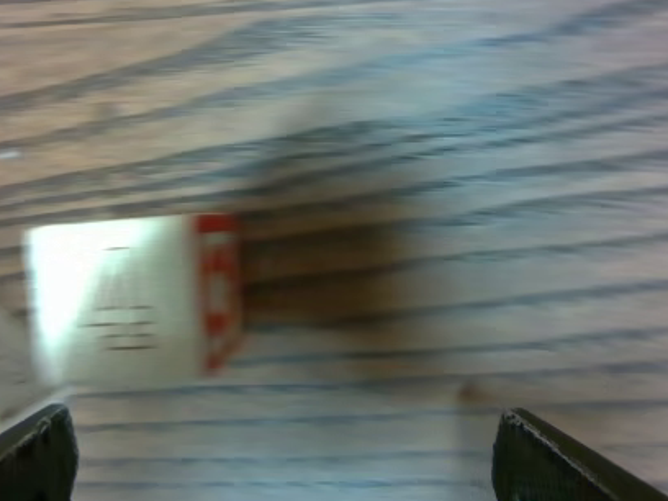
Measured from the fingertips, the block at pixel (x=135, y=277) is 1.5 in away.
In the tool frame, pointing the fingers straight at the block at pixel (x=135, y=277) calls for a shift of 1.0 in to the left and 1.1 in up.
